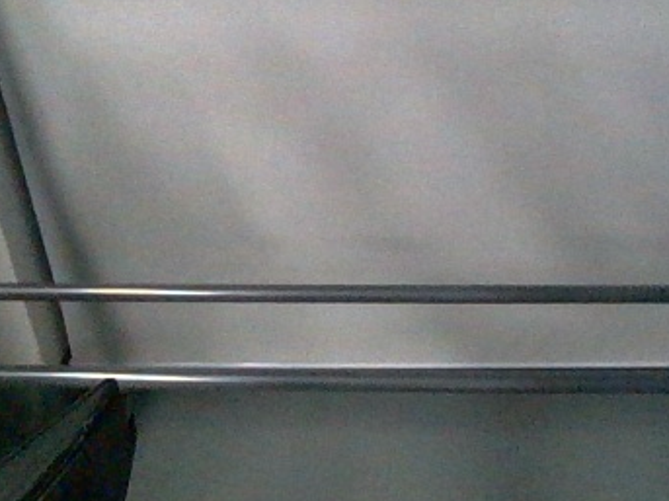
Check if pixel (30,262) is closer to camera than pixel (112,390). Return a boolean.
false

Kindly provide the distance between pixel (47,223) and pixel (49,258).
around 8 centimeters

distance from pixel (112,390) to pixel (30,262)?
around 156 centimeters

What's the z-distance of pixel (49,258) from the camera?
around 157 centimeters

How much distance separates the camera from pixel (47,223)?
around 153 centimeters

